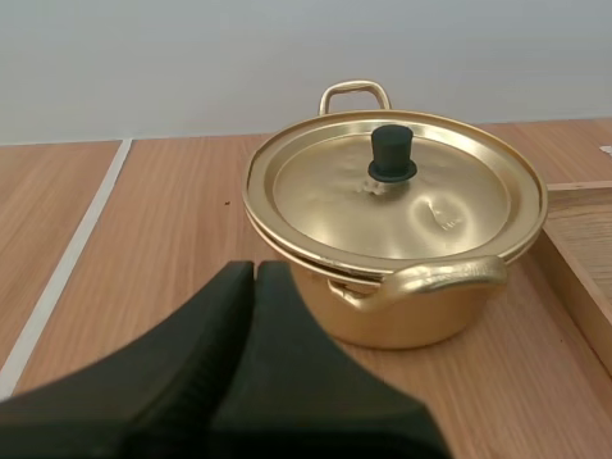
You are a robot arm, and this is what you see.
Find the true width of the black knob.

21 millimeters

Say the depth of the lid.

267 millimeters

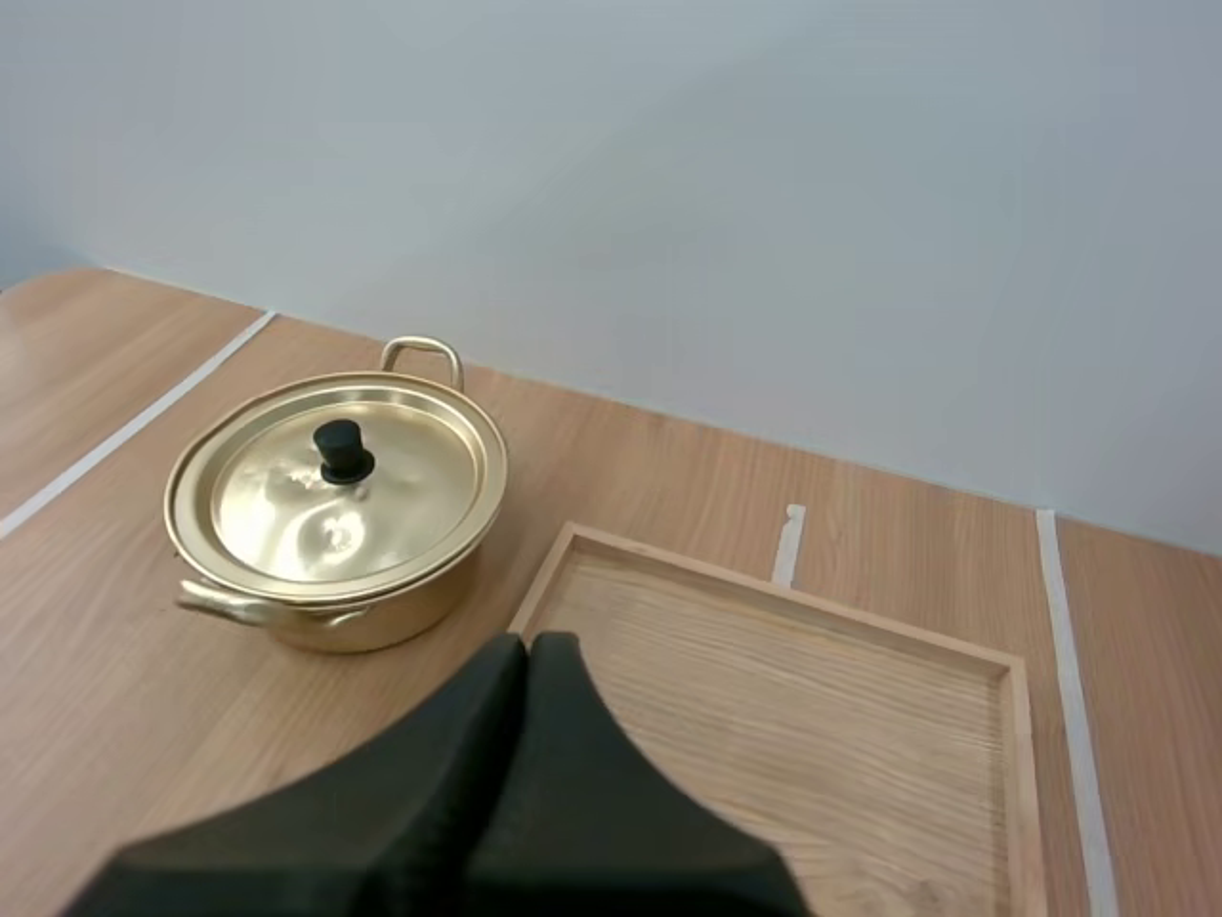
Find the true width of the pot.

158 millimeters

Say the depth of the pot.

361 millimeters

